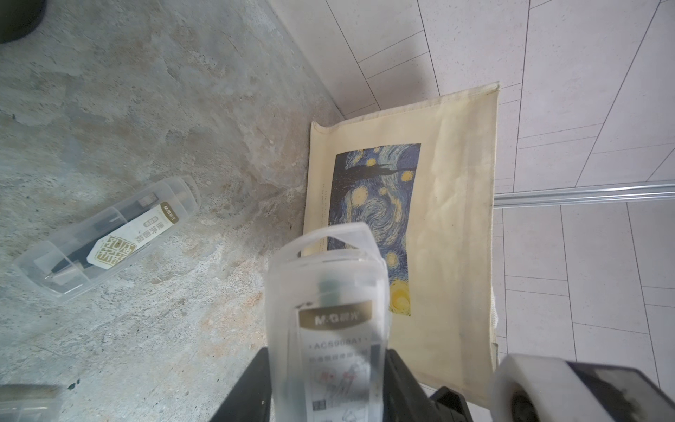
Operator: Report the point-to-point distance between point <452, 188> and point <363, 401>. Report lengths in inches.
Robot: 9.8 inches
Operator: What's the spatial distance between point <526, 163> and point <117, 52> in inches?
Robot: 30.8 inches
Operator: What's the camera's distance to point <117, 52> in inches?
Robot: 8.3 inches
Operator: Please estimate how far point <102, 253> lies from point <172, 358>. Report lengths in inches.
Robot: 4.6 inches
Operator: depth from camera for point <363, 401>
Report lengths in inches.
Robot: 3.3 inches
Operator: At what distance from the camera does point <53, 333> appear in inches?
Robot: 6.9 inches
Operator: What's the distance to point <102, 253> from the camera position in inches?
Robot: 7.7 inches
